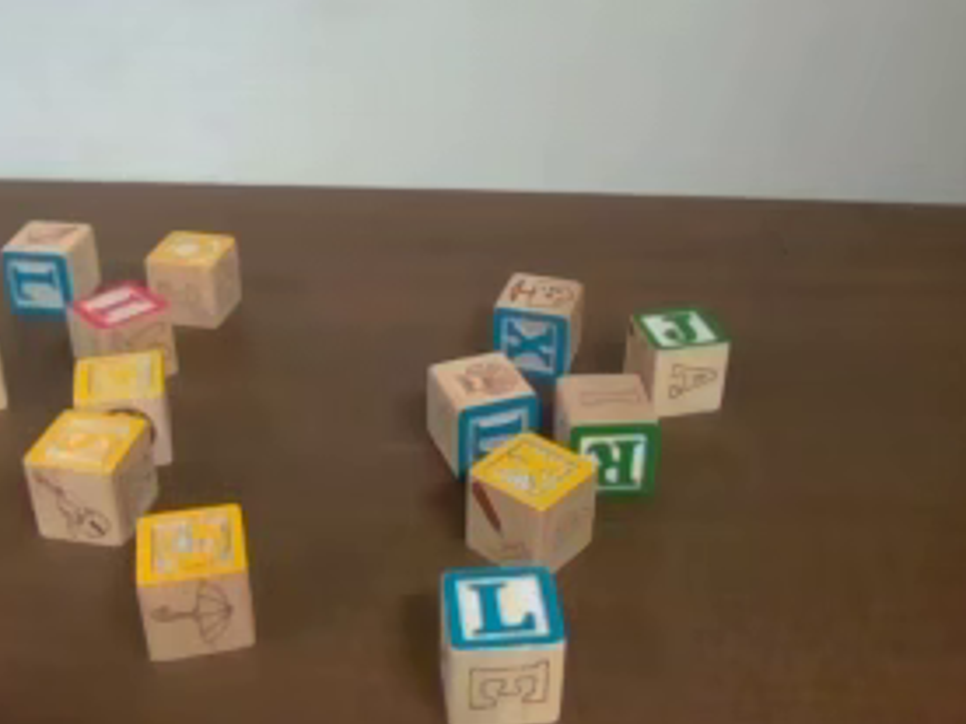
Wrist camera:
Q1. Could you tell me the width of the plain wooden block at <197, 257>, in cm? Digits only.
A1. 4.0

Q2. Find the distance between the plain wooden block at <197, 257> and the camera. Report lengths in cm. Digits only.
A2. 50.0

